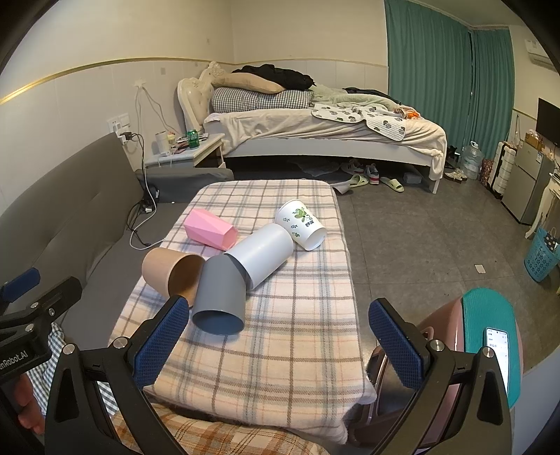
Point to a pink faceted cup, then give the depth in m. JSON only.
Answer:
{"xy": [210, 229], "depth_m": 0.388}

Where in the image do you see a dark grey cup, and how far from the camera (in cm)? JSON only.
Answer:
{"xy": [220, 295], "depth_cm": 25.4}

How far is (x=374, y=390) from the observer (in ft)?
0.684

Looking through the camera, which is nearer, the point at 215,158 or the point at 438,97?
the point at 215,158

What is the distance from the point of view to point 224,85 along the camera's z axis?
1556 mm

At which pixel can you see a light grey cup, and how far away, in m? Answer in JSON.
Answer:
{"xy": [263, 254], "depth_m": 0.319}

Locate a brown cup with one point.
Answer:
(171, 270)

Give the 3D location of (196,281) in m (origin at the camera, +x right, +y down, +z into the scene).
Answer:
(-0.143, 0.079, 0.344)

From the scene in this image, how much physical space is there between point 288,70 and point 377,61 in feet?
5.188

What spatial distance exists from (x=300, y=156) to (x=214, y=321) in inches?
74.91

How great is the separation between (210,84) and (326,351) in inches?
84.63

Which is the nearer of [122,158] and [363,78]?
[122,158]

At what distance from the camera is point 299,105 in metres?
1.469

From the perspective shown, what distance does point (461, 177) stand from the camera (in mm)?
1723

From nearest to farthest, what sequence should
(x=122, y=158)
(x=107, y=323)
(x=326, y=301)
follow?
(x=326, y=301) < (x=107, y=323) < (x=122, y=158)

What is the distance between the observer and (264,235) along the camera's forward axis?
34.0 centimetres

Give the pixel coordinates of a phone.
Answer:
(490, 336)

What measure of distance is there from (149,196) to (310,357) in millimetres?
1075

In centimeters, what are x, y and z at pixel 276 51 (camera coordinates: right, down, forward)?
(-4.5, -242.4, 207.9)

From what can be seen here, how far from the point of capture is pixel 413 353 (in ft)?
0.201

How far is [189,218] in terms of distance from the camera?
0.403 metres

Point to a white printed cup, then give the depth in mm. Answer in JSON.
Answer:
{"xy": [301, 224], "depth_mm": 377}

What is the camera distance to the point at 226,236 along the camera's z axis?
1.284 ft
